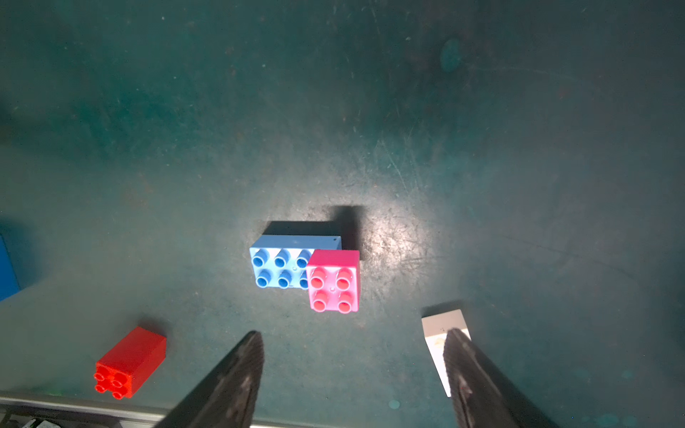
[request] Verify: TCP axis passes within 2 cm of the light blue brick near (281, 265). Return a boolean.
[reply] false
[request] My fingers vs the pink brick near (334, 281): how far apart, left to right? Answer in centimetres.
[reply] left 0.8 cm
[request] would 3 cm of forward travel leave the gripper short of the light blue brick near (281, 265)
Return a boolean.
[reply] true
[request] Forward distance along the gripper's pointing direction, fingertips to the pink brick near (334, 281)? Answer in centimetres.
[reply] 5.5 cm
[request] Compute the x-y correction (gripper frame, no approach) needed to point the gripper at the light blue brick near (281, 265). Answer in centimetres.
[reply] left 4.7 cm; down 2.1 cm
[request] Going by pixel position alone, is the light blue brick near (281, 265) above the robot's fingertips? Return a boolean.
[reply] true
